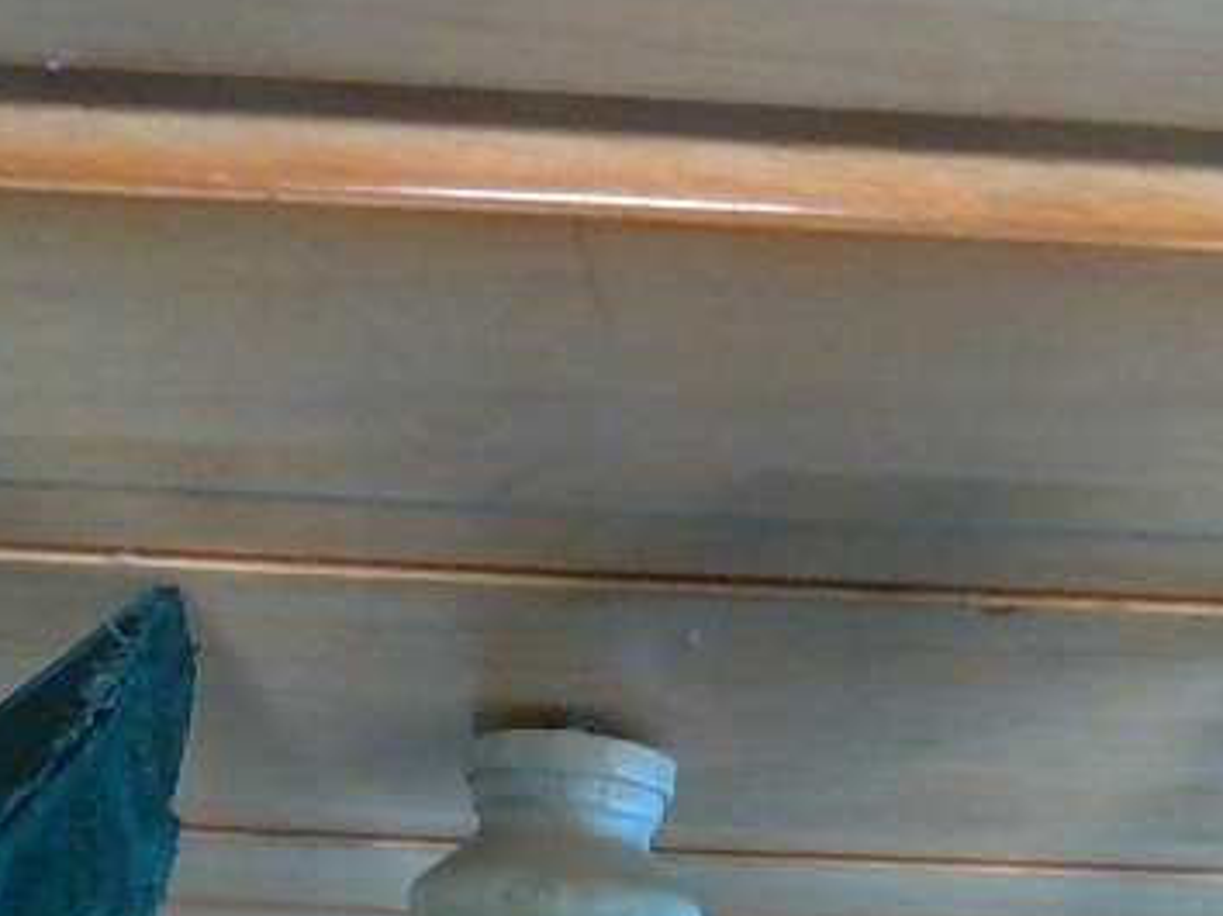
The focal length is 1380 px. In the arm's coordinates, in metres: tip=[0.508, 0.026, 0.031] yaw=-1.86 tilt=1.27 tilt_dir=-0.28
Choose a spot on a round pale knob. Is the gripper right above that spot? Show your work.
Round pale knob: at (557, 879)
Where the gripper would land: (732, 622)
Error right in the image ≈ -0.012 m
Error up in the image ≈ -0.011 m
Image right, in the arm's axes = (cos(yaw), sin(yaw)) = (cos(-1.86), sin(-1.86)) = (-0.285, -0.958)
Image up, in the arm's axes = (-sin(yaw), cos(yaw)) = (0.958, -0.285)
Move = error right * image right + error up * image up = -0.012 * (-0.285, -0.958) + (-0.011) * (0.958, -0.285) = (-0.007, 0.015) m
New position = tip + move = (0.508, 0.026) + (-0.007, 0.015) = (0.501, 0.041) m
Distance to move = sqrt((-0.007)^2 + 0.015^2) = 0.017 m
Lined up (within 0.02 m)? 0.017 < 0.02, so yes
